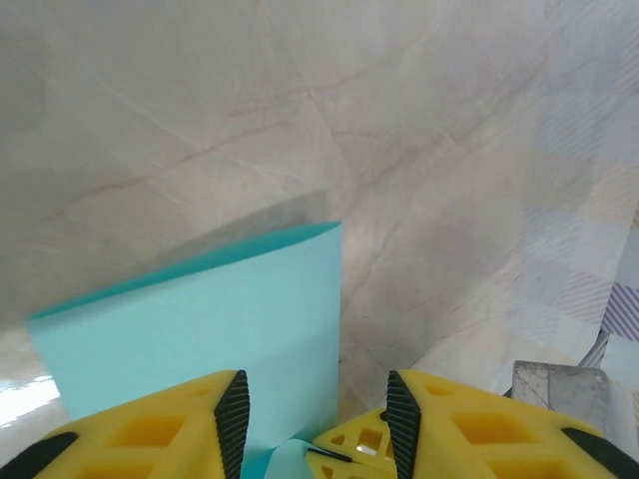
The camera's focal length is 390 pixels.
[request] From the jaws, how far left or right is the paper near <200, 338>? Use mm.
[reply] 38 to the left
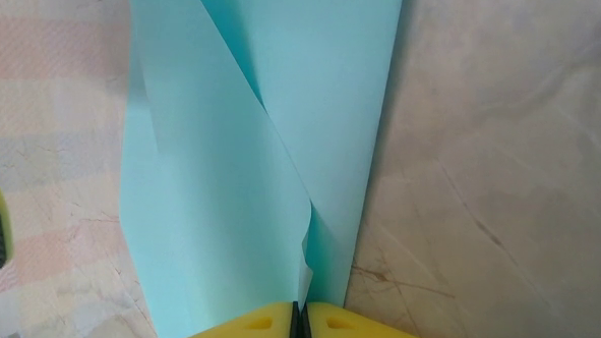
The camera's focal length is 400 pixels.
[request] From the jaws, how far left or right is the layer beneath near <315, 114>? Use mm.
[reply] 3 to the right
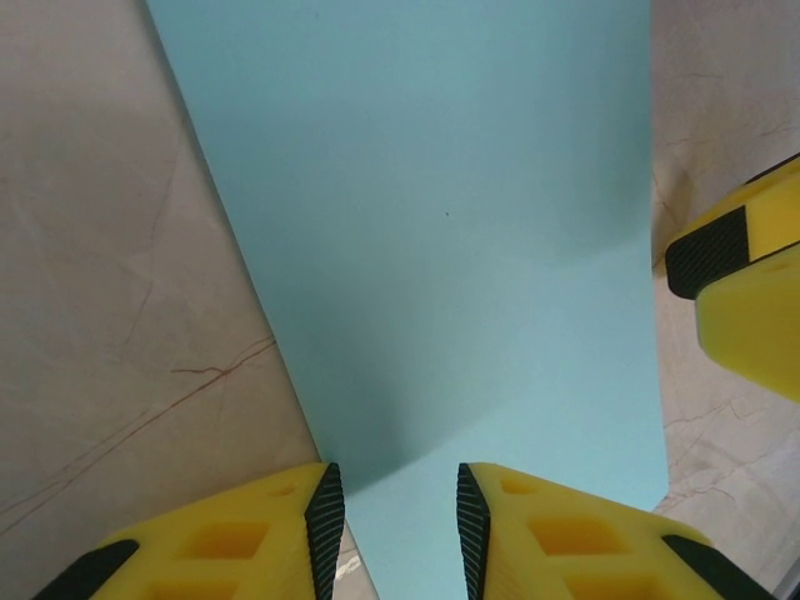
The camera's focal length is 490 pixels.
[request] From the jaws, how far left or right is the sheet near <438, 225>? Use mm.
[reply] 8 to the right
